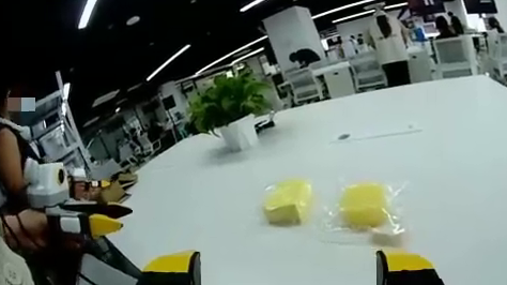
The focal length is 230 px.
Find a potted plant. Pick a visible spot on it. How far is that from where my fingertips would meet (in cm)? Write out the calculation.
Where the fingertips would meet: pixel (306, 247), depth ~ 12.8 cm
Potted plant: pixel (227, 107), depth ~ 80.9 cm
Forward = object depth - fingertip depth = 80.9 - 12.8 = 68.1 cm
Right of the fingertips ~ -23.5 cm
Down from the fingertips ~ -23.1 cm
Total distance = sqrt(forward**2 + right**2 + down**2) = sqrt(68.1**2 + (-23.5)**2 + (-23.1)**2) = 75.7 cm
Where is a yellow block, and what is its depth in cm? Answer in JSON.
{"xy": [289, 201], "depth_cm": 40.4}
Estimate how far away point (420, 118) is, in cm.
60.5
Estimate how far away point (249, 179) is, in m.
0.66
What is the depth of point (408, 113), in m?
0.68
